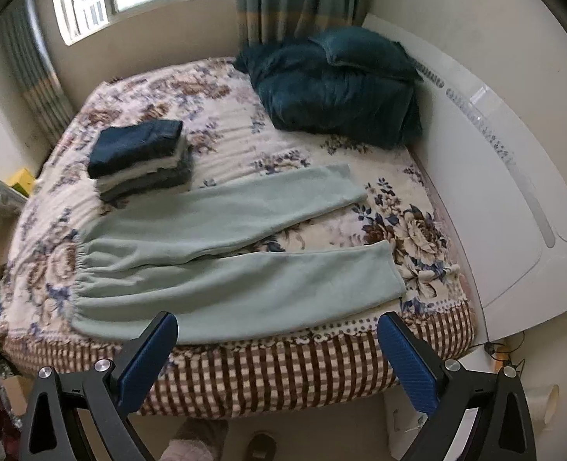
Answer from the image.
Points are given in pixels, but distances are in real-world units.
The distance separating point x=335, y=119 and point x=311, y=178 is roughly 28.6 cm.
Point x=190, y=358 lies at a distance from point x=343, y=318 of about 40.0 cm.
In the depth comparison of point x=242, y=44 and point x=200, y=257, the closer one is point x=200, y=257.
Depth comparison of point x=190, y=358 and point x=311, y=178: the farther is point x=311, y=178.
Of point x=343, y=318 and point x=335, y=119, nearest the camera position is point x=343, y=318.
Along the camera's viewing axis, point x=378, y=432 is 76.9 cm out.
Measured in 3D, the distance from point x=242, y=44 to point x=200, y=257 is 164.6 cm.
